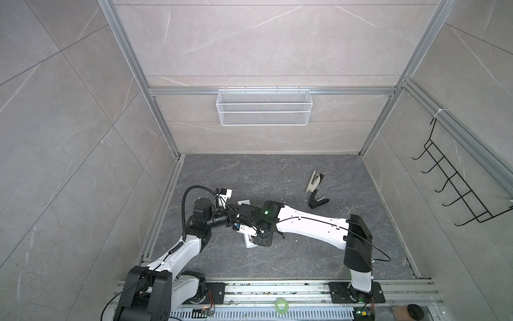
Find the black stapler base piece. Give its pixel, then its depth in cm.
(313, 203), 98.7 cm
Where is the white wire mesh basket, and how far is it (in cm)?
(230, 113), 100.3 cm
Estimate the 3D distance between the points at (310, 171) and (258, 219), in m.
0.679
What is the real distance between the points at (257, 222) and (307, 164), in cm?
70.8
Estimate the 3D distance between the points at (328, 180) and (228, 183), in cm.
56.6
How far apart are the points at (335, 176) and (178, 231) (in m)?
0.882
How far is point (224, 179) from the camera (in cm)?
110.3
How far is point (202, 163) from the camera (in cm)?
118.1
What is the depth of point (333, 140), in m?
1.199
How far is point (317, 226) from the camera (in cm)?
49.0
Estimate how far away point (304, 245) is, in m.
0.871
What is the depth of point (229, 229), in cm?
92.2
